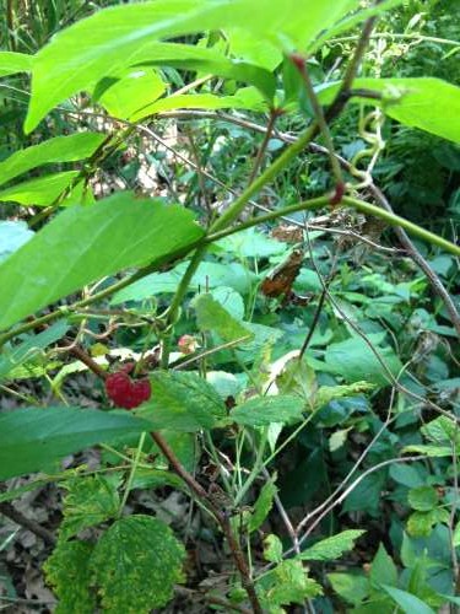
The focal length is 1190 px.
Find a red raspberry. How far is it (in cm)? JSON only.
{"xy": [126, 389], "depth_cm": 36.3}
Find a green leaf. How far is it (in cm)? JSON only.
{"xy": [196, 281], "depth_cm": 66.5}
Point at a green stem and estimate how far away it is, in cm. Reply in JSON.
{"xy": [265, 178], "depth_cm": 30.3}
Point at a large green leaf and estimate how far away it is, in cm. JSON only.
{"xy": [210, 64], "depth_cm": 30.2}
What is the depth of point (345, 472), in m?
0.844
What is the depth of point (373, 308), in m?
0.891
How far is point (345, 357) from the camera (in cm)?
66.1
